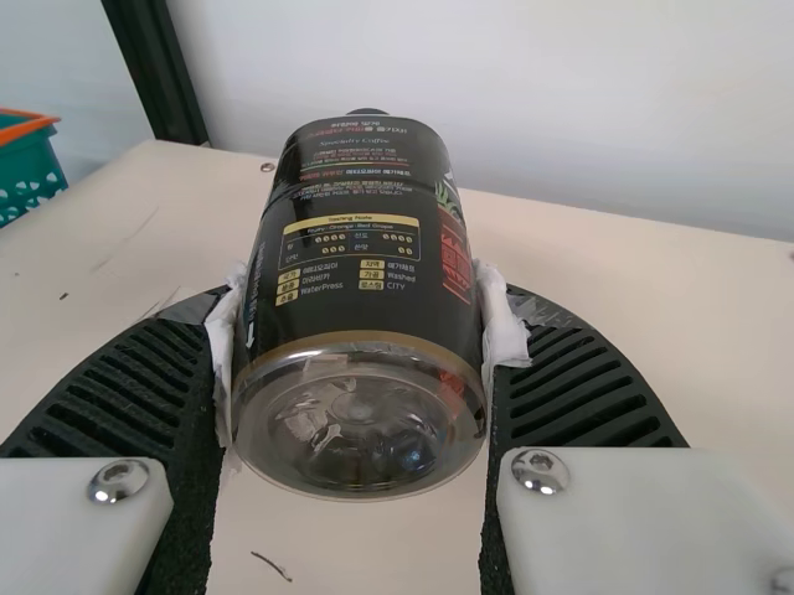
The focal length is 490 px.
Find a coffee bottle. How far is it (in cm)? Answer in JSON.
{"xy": [360, 247], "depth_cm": 10.3}
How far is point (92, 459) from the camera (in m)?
0.065
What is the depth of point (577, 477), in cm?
6.2
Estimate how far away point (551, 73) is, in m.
0.379
